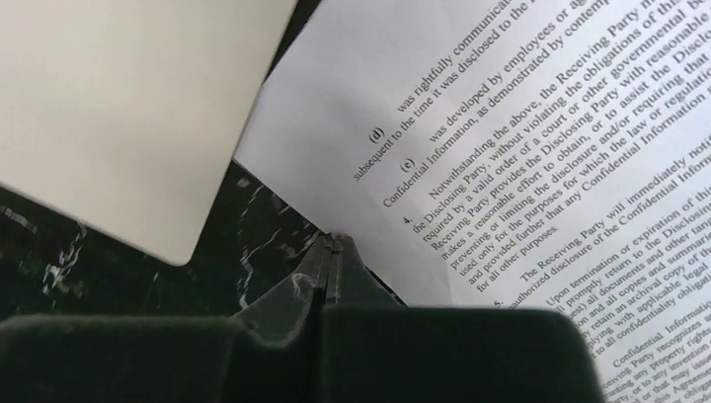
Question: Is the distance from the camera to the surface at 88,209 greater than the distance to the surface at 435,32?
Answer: yes

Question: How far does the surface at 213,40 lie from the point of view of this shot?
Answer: About 12.6 centimeters.

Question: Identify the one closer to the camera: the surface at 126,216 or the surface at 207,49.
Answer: The surface at 207,49 is the nearer one.

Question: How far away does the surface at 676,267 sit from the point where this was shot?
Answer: I'd say 13.6 centimeters.

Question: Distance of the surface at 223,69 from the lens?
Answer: It's 13.0 centimeters away.

